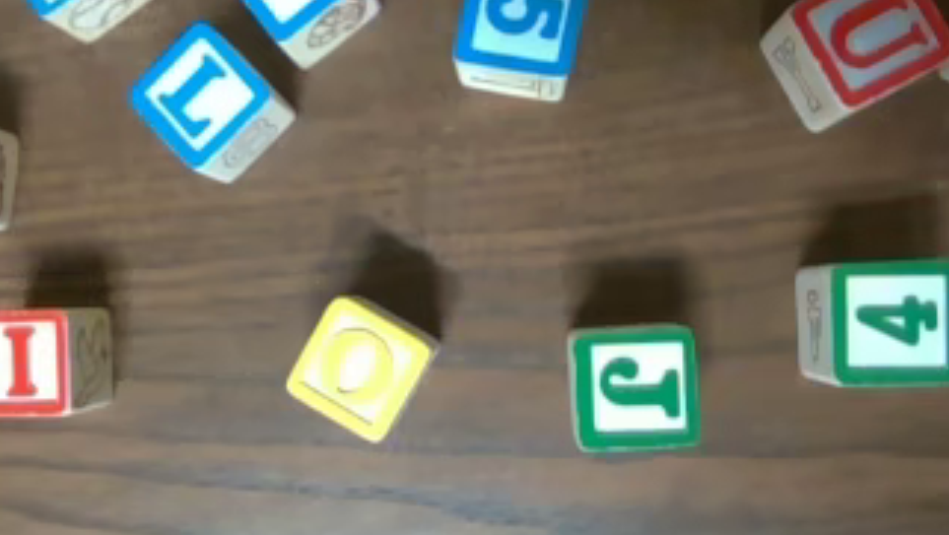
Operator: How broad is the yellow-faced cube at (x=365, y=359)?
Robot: 1.2 inches.
